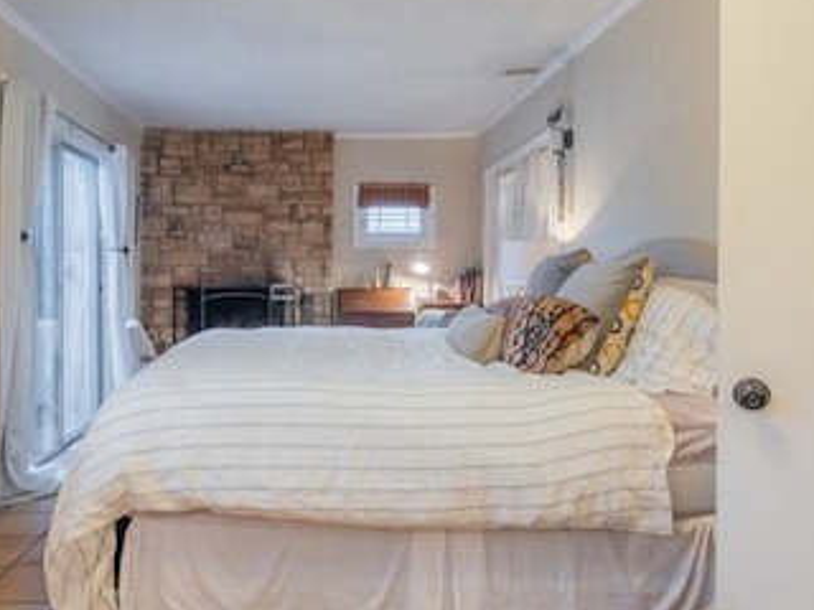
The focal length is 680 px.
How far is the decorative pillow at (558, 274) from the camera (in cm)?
305.3
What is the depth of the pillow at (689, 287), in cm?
227.5
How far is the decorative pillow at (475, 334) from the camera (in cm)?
267.4
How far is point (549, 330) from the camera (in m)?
2.258
